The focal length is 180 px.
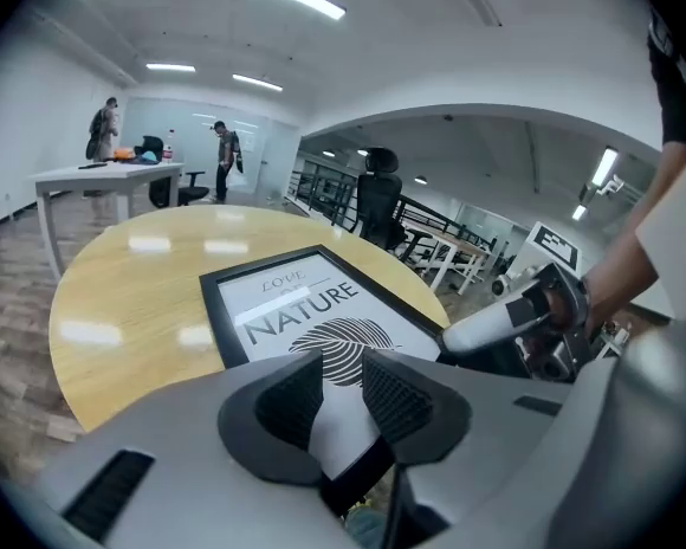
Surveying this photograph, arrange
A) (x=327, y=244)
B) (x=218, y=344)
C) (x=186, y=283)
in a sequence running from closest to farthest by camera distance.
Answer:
1. (x=218, y=344)
2. (x=186, y=283)
3. (x=327, y=244)

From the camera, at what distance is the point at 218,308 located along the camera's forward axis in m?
0.149

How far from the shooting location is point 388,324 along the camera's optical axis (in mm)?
200

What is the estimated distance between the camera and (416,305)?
0.277 m

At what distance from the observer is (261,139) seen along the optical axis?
4203 mm

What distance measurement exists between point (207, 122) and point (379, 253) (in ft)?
20.497

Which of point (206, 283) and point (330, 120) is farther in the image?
point (330, 120)

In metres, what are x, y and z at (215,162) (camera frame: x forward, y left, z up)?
(3.959, 3.680, 3.176)

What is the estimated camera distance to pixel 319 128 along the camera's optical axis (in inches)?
148.82

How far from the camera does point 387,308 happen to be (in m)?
0.229

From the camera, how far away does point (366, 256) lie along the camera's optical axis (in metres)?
0.410

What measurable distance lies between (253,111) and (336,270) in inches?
246.10

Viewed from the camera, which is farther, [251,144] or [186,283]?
[251,144]

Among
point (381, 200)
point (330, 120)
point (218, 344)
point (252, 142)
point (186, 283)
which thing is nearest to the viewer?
point (218, 344)

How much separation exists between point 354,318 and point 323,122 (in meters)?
5.203

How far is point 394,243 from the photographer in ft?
4.349

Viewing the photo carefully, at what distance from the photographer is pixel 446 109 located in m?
1.391

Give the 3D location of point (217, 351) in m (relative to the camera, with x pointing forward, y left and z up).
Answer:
(0.116, 0.096, -0.061)

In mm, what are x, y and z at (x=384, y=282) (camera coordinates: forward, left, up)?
(318, -76, -14)

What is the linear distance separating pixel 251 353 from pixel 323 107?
5.713 meters

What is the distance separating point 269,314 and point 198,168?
6.238 meters

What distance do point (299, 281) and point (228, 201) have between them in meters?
4.150

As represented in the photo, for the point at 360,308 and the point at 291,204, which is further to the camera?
the point at 291,204
